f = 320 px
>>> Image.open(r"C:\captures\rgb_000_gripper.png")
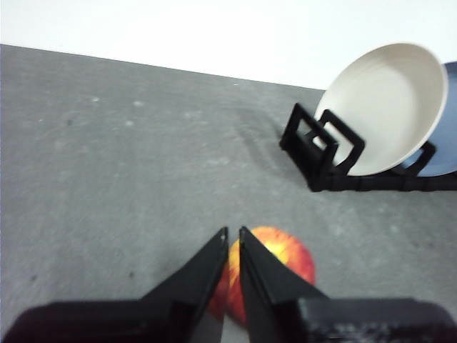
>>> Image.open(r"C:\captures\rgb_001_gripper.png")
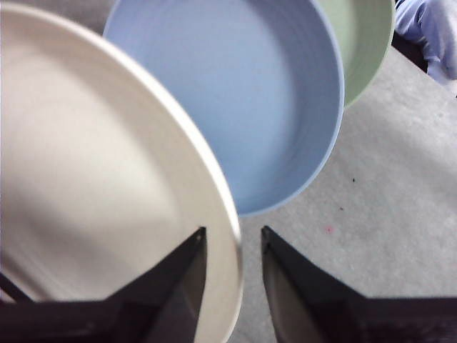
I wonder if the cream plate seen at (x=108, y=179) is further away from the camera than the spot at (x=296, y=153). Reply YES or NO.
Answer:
NO.
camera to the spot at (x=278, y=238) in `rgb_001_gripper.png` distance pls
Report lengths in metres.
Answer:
Approx. 0.117 m.
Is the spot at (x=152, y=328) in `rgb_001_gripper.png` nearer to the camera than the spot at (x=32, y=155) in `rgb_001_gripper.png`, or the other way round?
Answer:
The spot at (x=152, y=328) in `rgb_001_gripper.png`.
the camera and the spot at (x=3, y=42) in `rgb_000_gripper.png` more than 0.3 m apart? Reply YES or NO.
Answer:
YES.
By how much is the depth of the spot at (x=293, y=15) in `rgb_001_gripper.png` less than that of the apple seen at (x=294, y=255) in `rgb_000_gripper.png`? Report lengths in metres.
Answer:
0.046 m.
